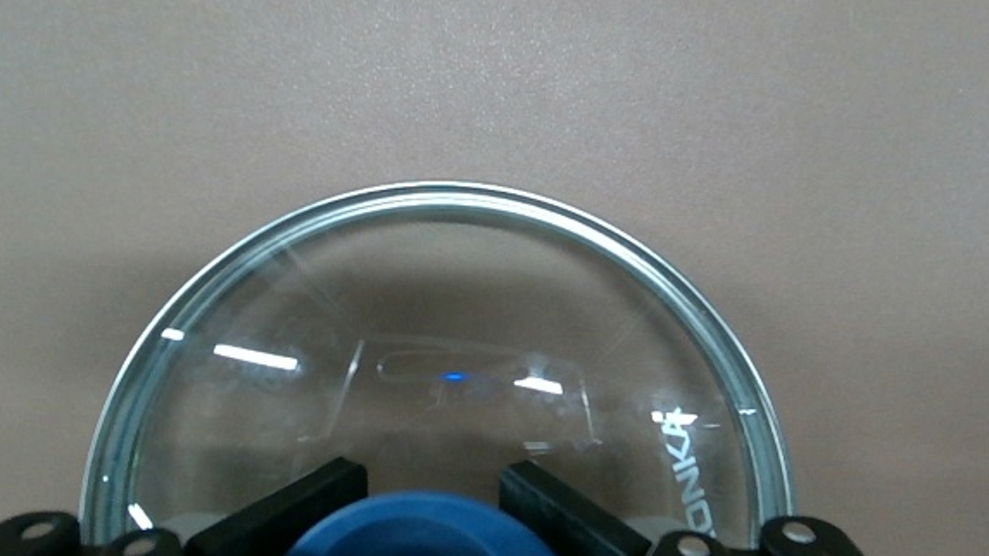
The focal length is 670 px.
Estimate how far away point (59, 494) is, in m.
0.178
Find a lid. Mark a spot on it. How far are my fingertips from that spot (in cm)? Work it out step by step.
Where the fingertips would meet: pixel (438, 465), depth ≈ 16.4 cm
Lid: pixel (434, 334), depth ≈ 18.2 cm
Forward = object depth - fingertip depth = 18.2 - 16.4 = 1.8 cm
Right of the fingertips ≈ -0.2 cm
Down from the fingertips ≈ -2.9 cm
Distance = √(forward² + right² + down²) = √(1.8² + (-0.2)² + (-2.9)²) = 3.4 cm
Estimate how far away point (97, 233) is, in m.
0.176
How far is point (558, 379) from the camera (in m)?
0.183
